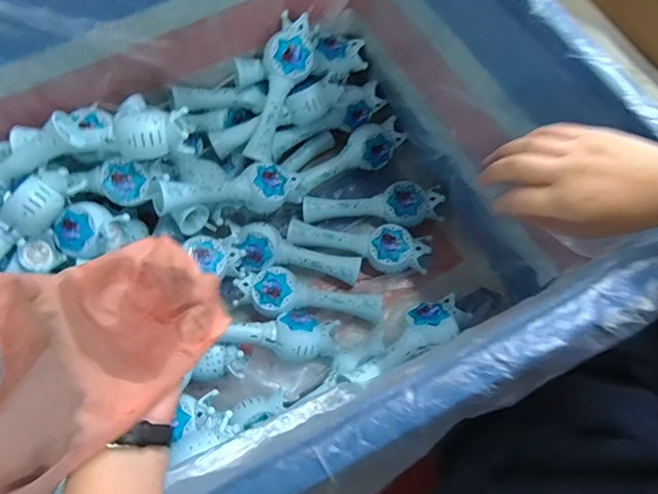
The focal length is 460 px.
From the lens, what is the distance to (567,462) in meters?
0.436

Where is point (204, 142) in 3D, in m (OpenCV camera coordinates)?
(-0.211, -0.177, 0.773)

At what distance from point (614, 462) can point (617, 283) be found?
19.1 cm

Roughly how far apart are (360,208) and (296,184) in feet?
0.385

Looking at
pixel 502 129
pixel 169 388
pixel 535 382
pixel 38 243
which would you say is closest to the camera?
pixel 169 388

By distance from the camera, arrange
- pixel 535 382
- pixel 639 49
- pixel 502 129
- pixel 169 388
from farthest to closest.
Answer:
pixel 502 129 > pixel 639 49 > pixel 535 382 > pixel 169 388

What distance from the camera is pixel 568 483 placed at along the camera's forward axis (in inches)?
16.73

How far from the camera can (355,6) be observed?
0.751 meters

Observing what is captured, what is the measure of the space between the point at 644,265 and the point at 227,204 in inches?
21.51

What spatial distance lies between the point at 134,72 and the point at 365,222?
437 millimetres

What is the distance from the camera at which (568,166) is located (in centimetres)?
34.9

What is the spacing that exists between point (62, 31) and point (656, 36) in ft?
2.158

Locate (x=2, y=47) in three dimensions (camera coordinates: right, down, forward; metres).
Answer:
(-0.403, -0.246, 0.549)

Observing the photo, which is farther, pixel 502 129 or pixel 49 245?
pixel 49 245

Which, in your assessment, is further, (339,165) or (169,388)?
(339,165)

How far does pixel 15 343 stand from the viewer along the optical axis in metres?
0.329

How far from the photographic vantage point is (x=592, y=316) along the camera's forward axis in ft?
1.108

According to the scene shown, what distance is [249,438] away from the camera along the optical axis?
40.4 cm

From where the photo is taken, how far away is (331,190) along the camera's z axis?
83.2 centimetres

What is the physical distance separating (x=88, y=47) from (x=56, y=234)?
258mm

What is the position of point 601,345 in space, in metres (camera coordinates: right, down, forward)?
(0.192, 0.069, 0.338)

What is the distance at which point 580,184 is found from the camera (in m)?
0.349

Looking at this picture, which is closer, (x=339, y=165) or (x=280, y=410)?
(x=280, y=410)
